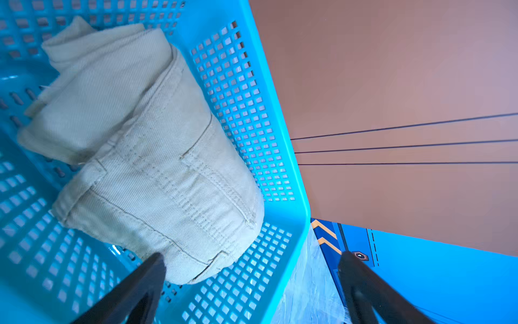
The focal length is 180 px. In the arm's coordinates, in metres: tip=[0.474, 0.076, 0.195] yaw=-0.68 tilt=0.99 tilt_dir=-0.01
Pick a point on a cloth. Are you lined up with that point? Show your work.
Cloth: pixel (164, 192)
Where the gripper would land if lowered straight down: (156, 222)
Gap right in the picture ≈ 0.001 m
Gap up in the picture ≈ 0.027 m
Picture right, in the arm's axes = (cos(yaw), sin(yaw)) = (cos(-0.68), sin(-0.68)) = (0.778, -0.629)
Picture up, in the arm's axes = (-sin(yaw), cos(yaw)) = (0.629, 0.778)
Move = gap right × picture right + gap up × picture up = 0.001 × (0.778, -0.629) + 0.027 × (0.629, 0.778) = (0.018, 0.020) m
Target = tip + move = (0.474, 0.076) + (0.018, 0.020) = (0.492, 0.096) m
Length of the move = √(0.018² + 0.020²) = 0.027 m
Lined up (within 0.02 m)? 0.027 ≥ 0.02, so no
